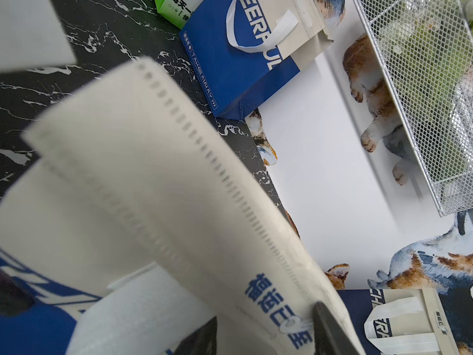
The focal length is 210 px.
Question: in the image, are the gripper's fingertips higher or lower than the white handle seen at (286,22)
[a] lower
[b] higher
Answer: [a] lower

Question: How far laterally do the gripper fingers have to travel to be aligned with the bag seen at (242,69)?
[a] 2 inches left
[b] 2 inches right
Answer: [a] 2 inches left

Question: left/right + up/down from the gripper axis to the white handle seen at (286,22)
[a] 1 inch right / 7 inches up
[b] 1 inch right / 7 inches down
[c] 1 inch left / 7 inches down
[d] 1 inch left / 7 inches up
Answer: [a] 1 inch right / 7 inches up

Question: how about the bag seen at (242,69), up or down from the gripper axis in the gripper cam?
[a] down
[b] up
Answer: [b] up

